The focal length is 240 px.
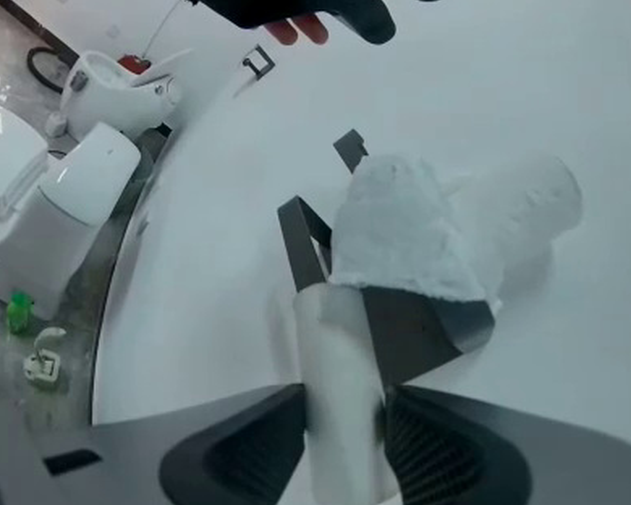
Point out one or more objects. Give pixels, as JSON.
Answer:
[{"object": "roll", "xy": [515, 214]}, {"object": "holder", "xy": [429, 324]}]

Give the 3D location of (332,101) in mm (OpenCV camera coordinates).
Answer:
(26, -277, 407)

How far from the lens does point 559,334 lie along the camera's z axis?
106 millimetres

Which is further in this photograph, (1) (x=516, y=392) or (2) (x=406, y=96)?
(2) (x=406, y=96)

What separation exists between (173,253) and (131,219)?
3.065 ft

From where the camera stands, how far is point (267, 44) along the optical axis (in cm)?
133.3

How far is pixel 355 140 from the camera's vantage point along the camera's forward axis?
0.162 metres

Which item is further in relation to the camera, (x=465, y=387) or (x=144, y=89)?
(x=144, y=89)

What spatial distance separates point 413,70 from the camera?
0.316m

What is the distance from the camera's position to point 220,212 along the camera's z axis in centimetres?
46.0

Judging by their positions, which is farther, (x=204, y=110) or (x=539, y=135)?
(x=204, y=110)

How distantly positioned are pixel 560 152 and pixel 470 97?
0.132m

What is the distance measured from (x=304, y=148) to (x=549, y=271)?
36.1 centimetres

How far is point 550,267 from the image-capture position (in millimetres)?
124

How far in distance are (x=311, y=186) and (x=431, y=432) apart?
0.982 ft

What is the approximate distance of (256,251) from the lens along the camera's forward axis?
0.332 metres

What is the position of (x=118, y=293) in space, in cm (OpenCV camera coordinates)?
(-71.7, 14.2, 76.7)

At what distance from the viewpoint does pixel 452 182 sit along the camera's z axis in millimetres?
200
